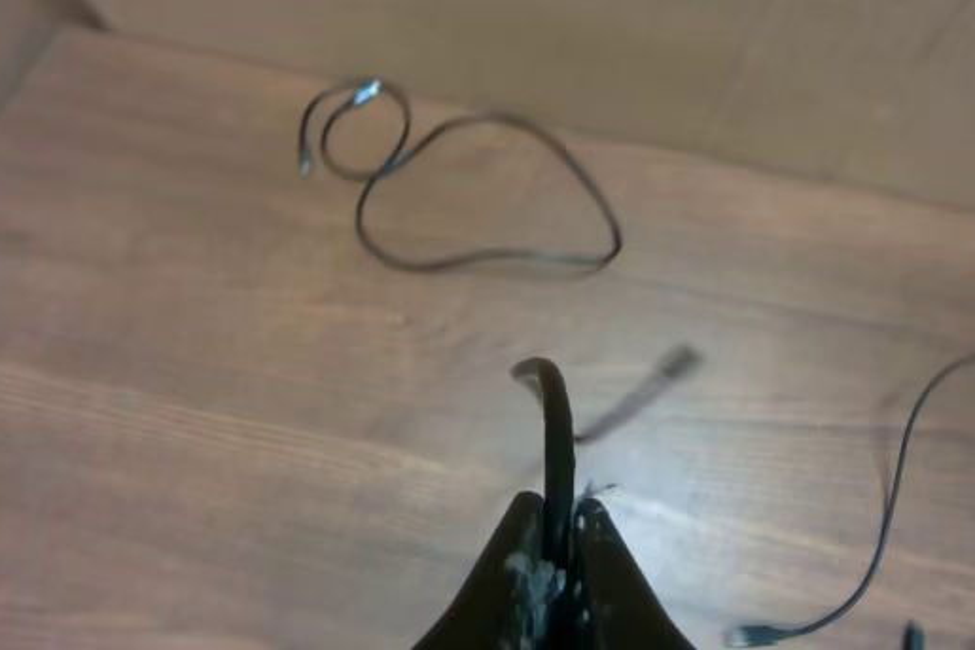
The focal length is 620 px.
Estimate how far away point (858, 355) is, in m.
0.601
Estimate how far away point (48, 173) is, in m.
0.603
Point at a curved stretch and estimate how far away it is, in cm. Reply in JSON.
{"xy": [366, 88], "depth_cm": 67.3}
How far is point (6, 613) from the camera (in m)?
0.458
